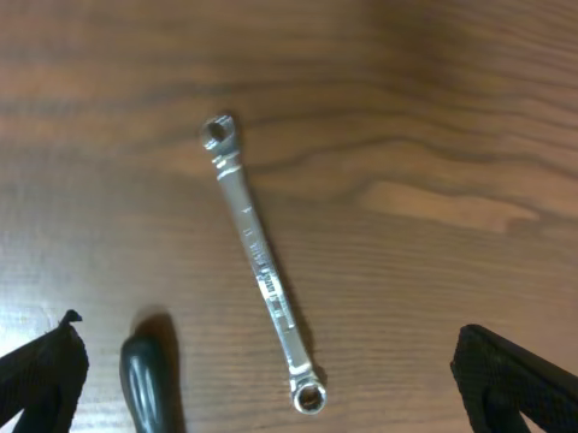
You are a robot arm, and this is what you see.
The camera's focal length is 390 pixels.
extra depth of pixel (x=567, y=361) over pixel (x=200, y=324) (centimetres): 6
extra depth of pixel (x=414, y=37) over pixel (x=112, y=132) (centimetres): 4
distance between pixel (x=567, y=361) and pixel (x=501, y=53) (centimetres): 20
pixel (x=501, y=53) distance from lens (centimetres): 24
